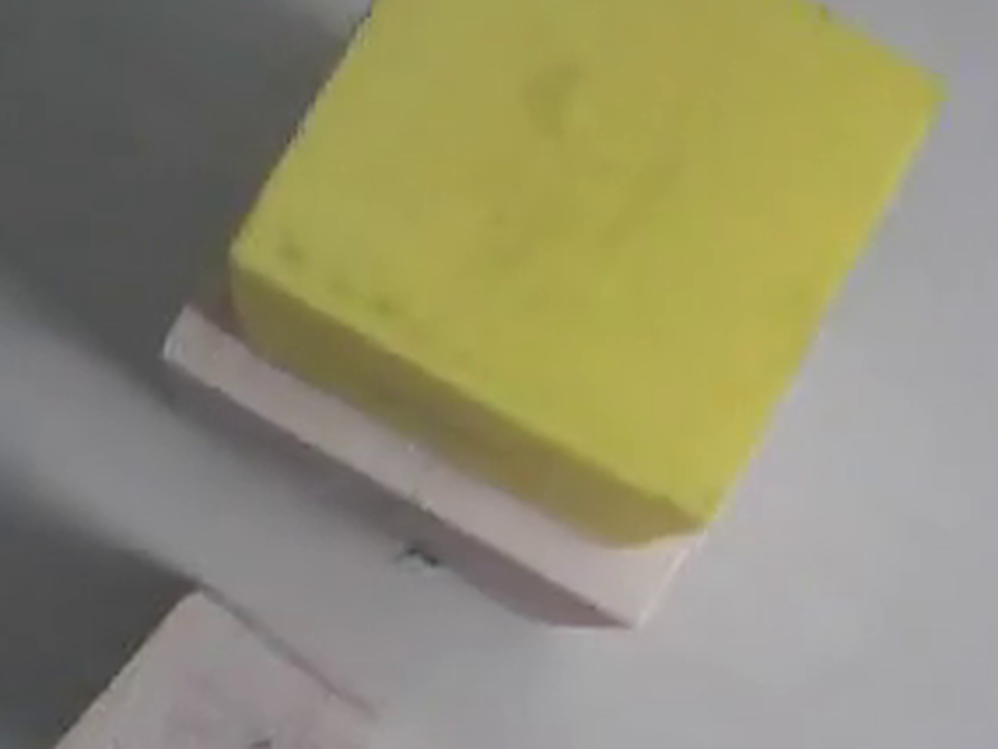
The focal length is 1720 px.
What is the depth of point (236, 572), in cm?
32.0
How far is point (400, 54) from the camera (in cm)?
18.9
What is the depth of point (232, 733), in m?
0.279
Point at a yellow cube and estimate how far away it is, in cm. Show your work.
Location: (569, 208)
Edge pixels: (343, 58), (815, 327)
Size in the image = sqrt((815 - 343)**2 + (327 - 58)**2) = 543 px
Actual size ~ 5.9 cm
Distance from the camera = focal length * actual size / size in the image = 1720 * 5.9 / 543 = 18.7 cm
